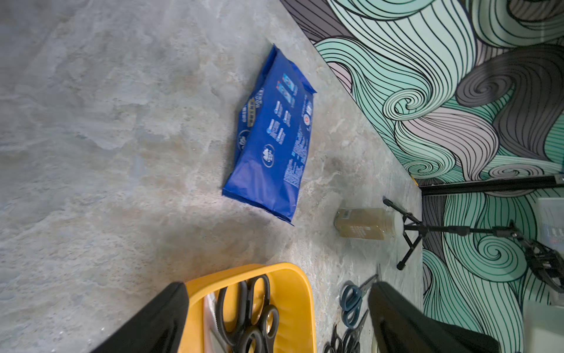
how far ahead along the gripper direction is the blue wipes pack located at [275, 115]
Give it in mm.
It's 202 millimetres.
In a straight line, how far is the yellow plastic tray located at [290, 288] from the fingertips in mm?
About 160 millimetres from the yellow plastic tray located at [290, 288].
In the gripper frame, what is the left/right and up/down move toward the blue wipes pack located at [275, 115] in mm?
It needs 4 millimetres to the left and 42 millimetres up.
